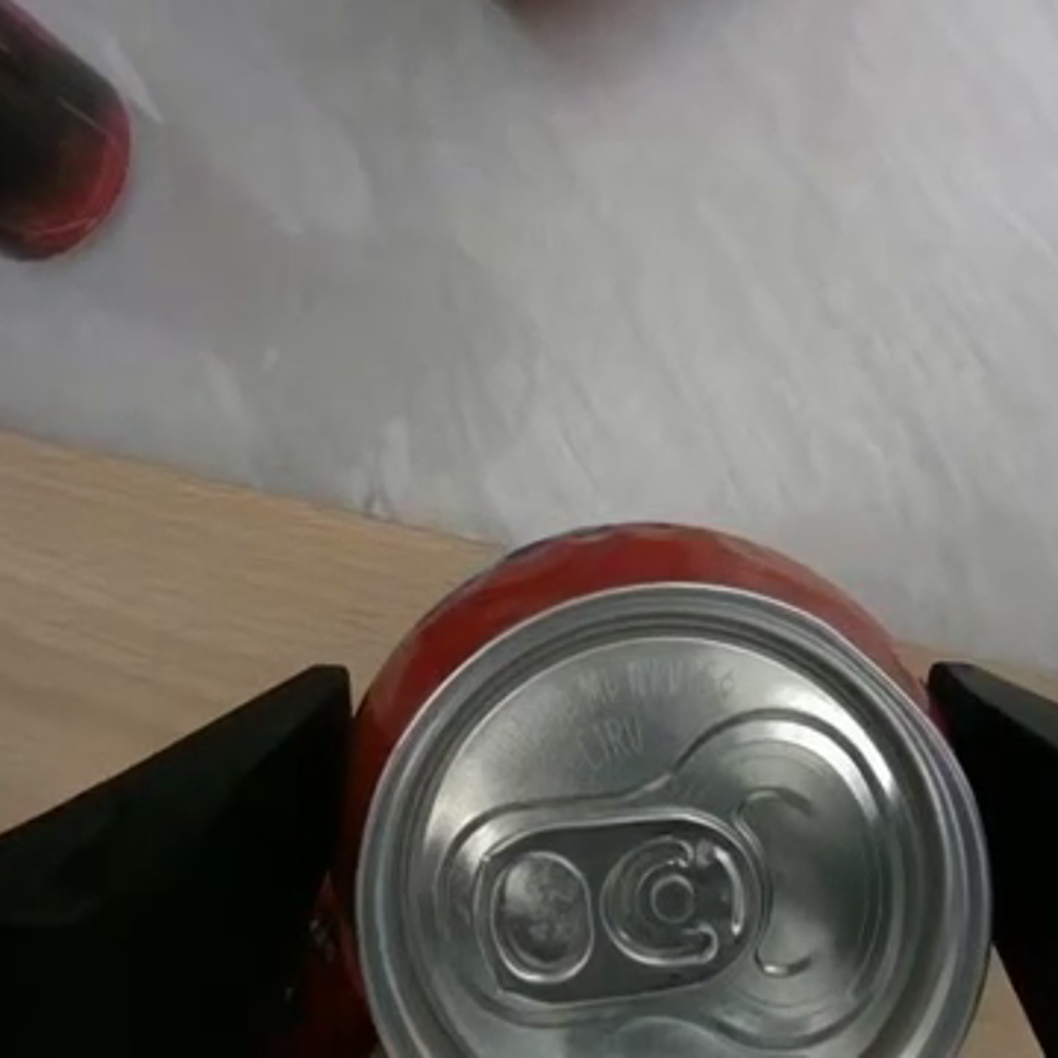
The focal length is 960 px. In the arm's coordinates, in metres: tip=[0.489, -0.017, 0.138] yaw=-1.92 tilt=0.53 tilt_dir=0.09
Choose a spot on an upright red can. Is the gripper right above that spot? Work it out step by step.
Upright red can: pixel (662, 853)
Spot straight below the gripper: (624, 704)
Error right in the picture ≈ 0.008 m
Error up in the picture ≈ -0.011 m
Picture right, in the arm's axes = (cos(yaw), sin(yaw)) = (cos(-1.92), sin(-1.92)) = (-0.342, -0.940)
Picture up, in the arm's axes = (-sin(yaw), cos(yaw)) = (0.940, -0.342)
Move = error right · picture right + error up · picture up = 0.008 · (-0.342, -0.940) + (-0.011) · (0.940, -0.342) = (-0.013, -0.004) m
New position = tip + move = (0.489, -0.017) + (-0.013, -0.004) = (0.476, -0.021) m
Distance to move = √((-0.013)² + (-0.004)²) = 0.014 m
Lined up (within 0.02 m)? 0.014 < 0.02, so yes
